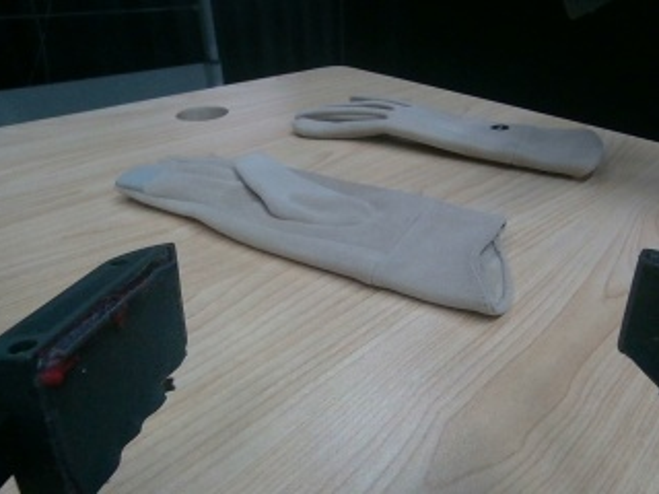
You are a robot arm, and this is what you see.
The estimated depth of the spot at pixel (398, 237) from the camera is 247 millimetres.
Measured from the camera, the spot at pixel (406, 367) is 169 millimetres away.
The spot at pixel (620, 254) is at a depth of 225 millimetres.
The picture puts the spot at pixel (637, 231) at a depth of 243 millimetres.
